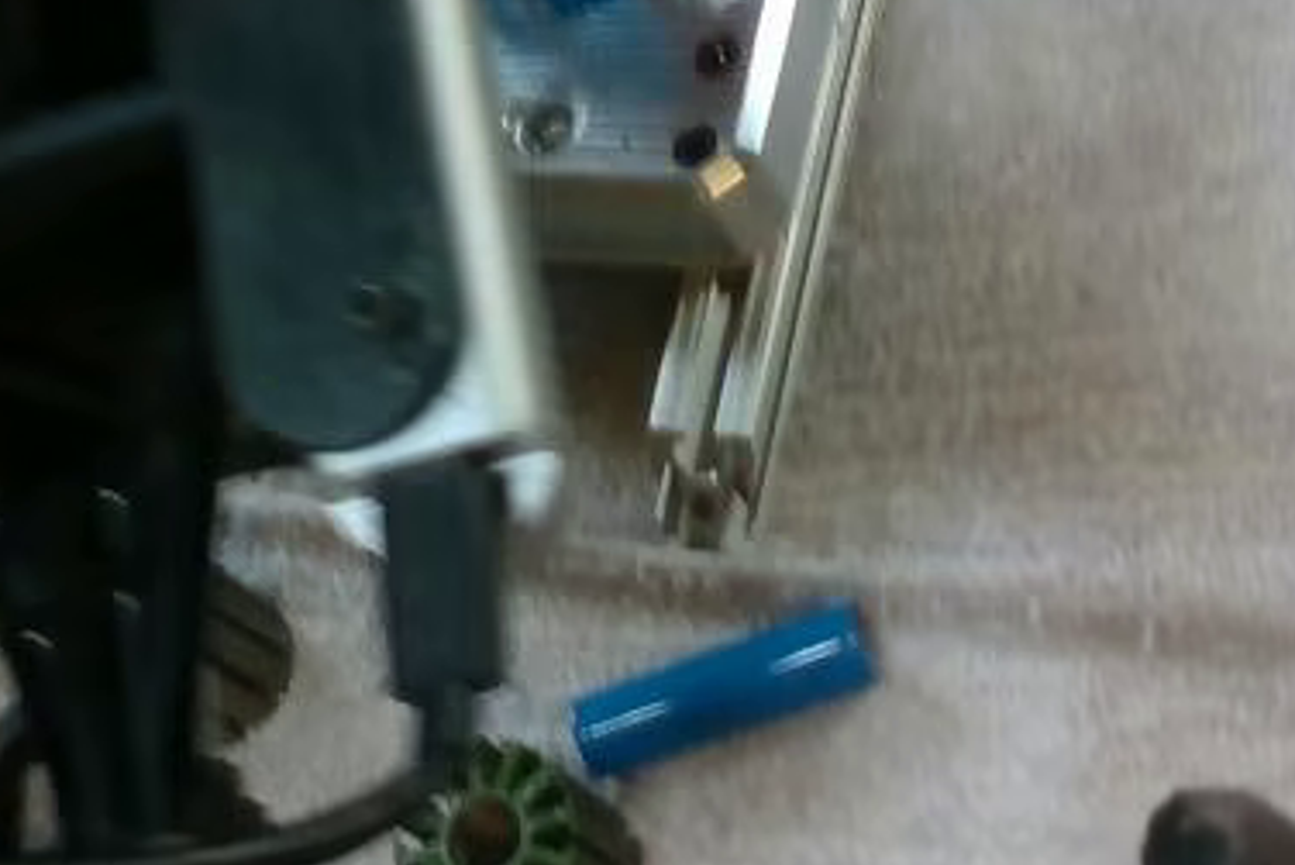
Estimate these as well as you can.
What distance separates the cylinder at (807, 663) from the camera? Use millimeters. 436mm
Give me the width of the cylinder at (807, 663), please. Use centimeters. 1.7cm
